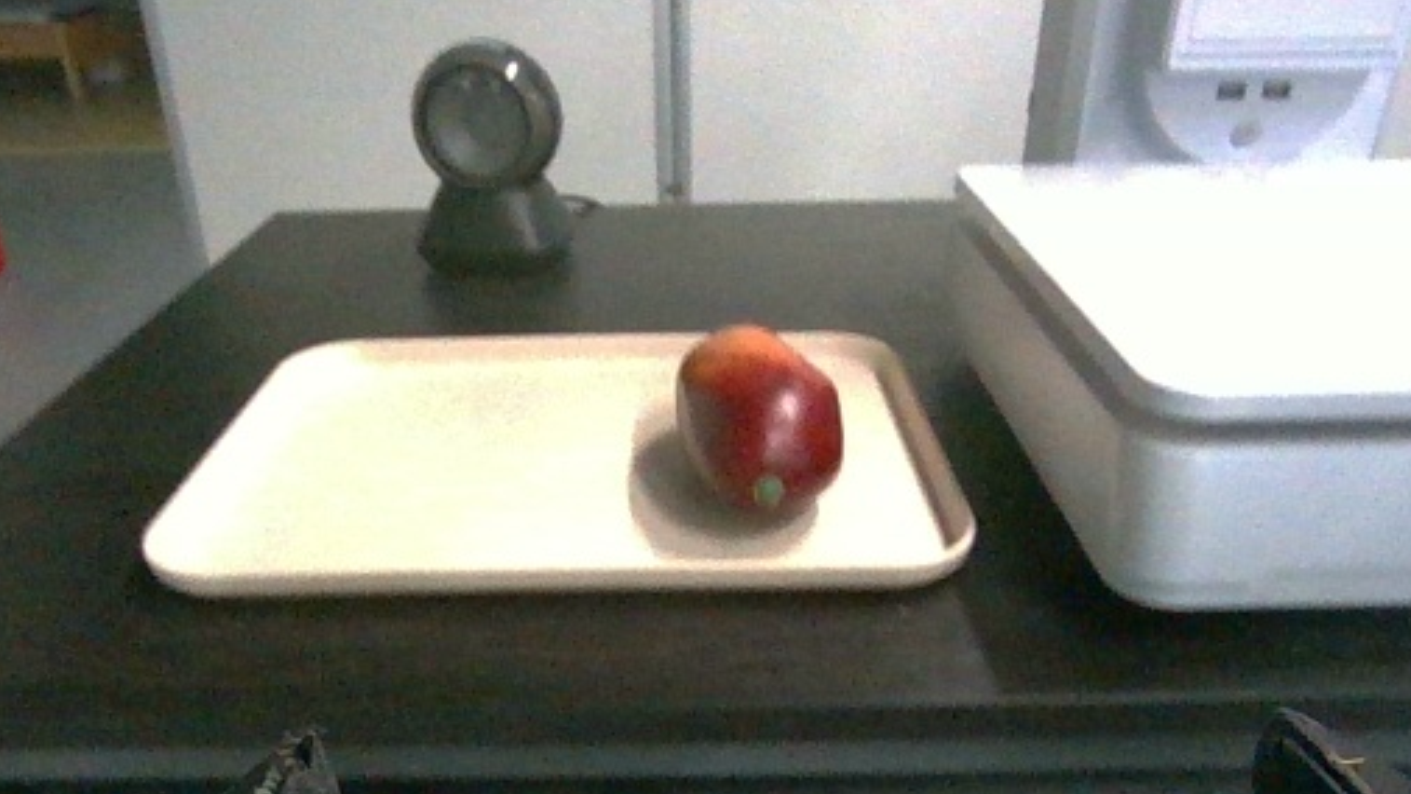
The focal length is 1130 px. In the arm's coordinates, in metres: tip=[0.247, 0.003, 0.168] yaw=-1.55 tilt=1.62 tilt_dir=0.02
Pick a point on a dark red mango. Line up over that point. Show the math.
Dark red mango: at (758, 417)
Going straight down, the gripper lands: below the picture
Offset right in the picture ~ 0.018 m
Offset up in the picture ~ 0.296 m
Picture right, in the arm's axes = (cos(yaw), sin(yaw)) = (cos(-1.55), sin(-1.55)) = (0.021, -1.000)
Picture up, in the arm's axes = (-sin(yaw), cos(yaw)) = (1.000, 0.021)
Move = offset right * picture right + offset up * picture up = 0.018 * (0.021, -1.000) + 0.296 * (1.000, 0.021) = (0.296, -0.012) m
Goal = tip + move = (0.247, 0.003) + (0.296, -0.012) = (0.543, -0.009) m
Distance to move = sqrt(0.296**2 + (-0.012)**2) = 0.296 m
Already lined up (within 0.02 m)? 0.296 >= 0.02, so no
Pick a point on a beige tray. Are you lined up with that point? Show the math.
Beige tray: at (412, 465)
Going straight down, the gripper lands: below the picture
Offset right in the picture ~ -0.124 m
Offset up in the picture ~ 0.358 m
Picture right, in the arm's axes = (cos(yaw), sin(yaw)) = (cos(-1.55), sin(-1.55)) = (0.021, -1.000)
Picture up, in the arm's axes = (-sin(yaw), cos(yaw)) = (1.000, 0.021)
Move = offset right * picture right + offset up * picture up = -0.124 * (0.021, -1.000) + 0.358 * (1.000, 0.021) = (0.355, 0.132) m
Goal = tip + move = (0.247, 0.003) + (0.355, 0.132) = (0.602, 0.135) m
Distance to move = sqrt(0.355**2 + 0.132**2) = 0.379 m
Lined up (within 0.02 m)? 0.379 >= 0.02, so no
